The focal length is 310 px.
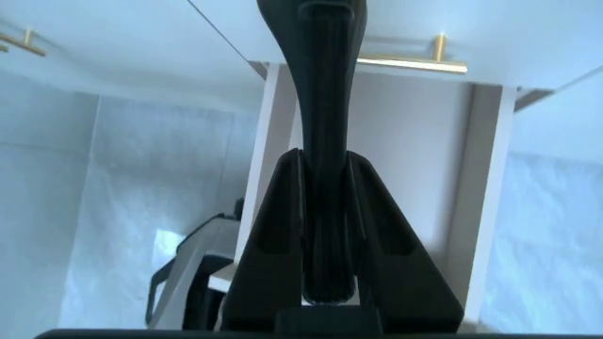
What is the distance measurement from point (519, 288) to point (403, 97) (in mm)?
679

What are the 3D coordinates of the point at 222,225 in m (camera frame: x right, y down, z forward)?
(-0.200, 0.147, 0.784)

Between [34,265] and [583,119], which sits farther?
[34,265]

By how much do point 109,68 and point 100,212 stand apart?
0.76 metres

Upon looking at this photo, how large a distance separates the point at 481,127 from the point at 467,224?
15.6 cm

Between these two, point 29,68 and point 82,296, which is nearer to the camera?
point 29,68

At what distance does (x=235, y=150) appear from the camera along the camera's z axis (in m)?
1.09

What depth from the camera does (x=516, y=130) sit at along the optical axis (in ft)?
2.08

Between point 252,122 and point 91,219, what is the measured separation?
2.473 ft

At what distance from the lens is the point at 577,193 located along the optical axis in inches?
32.92

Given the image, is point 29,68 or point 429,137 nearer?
point 429,137

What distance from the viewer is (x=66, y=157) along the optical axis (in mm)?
1099

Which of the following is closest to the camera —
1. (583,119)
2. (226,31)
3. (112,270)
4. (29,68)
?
(226,31)

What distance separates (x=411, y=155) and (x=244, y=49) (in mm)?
357

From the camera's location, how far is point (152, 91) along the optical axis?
877 millimetres

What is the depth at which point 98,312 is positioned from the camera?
1163mm

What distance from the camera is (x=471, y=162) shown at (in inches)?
20.07

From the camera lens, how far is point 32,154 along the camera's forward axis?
3.253 ft

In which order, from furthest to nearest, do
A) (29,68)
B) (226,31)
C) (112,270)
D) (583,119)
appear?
(112,270), (29,68), (583,119), (226,31)

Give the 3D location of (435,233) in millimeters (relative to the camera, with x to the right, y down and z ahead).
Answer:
(248, 120, 565)

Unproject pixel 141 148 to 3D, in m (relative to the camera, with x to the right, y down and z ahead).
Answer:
(-0.614, -0.076, 1.180)

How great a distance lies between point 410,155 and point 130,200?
3.462ft

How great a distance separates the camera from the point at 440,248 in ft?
1.84
